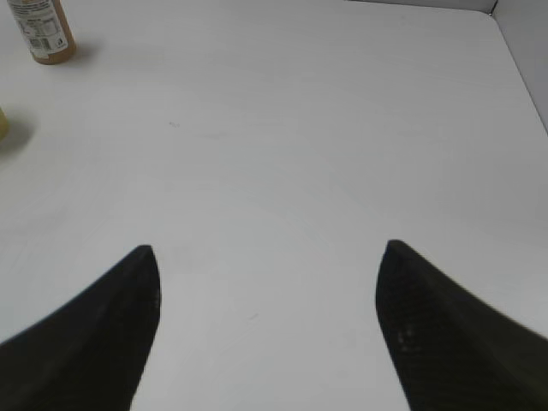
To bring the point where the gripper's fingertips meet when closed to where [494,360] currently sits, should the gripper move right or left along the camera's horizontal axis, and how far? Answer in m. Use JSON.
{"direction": "right", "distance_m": 0.036}

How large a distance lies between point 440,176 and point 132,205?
0.955 ft

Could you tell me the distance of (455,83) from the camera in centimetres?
49.4

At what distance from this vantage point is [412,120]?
0.455 m

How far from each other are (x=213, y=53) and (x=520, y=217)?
14.79 inches

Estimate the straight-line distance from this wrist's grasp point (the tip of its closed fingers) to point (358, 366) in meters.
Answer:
0.215

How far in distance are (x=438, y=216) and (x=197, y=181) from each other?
0.735ft

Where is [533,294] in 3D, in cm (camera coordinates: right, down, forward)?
(20.7, 8.3, 33.9)

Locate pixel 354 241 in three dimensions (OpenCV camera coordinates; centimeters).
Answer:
(6.8, 4.4, 36.3)

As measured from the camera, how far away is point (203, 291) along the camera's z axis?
331 mm

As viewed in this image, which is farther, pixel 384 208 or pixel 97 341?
pixel 384 208

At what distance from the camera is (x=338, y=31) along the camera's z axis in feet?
1.800

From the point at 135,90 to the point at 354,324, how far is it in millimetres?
336

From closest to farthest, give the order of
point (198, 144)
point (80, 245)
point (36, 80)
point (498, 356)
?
1. point (498, 356)
2. point (80, 245)
3. point (198, 144)
4. point (36, 80)

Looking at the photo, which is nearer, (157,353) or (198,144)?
(157,353)

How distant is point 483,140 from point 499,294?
0.563ft

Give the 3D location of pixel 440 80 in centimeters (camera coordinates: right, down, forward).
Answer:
(19.3, -12.8, 49.6)

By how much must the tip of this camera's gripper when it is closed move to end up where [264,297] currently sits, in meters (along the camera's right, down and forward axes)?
(-0.008, 0.059, 0.209)

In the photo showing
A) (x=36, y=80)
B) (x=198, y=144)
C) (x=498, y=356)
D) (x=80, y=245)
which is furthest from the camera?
(x=36, y=80)

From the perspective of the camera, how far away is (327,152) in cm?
42.3

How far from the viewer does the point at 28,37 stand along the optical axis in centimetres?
45.9

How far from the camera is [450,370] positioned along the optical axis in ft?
0.269

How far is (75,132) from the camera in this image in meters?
0.427

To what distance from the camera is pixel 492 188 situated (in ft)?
1.320

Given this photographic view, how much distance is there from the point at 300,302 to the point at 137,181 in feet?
0.618

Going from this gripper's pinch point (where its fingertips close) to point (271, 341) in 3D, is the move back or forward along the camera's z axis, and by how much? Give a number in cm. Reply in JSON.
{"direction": "forward", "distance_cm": 18.9}

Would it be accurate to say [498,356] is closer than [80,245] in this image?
Yes
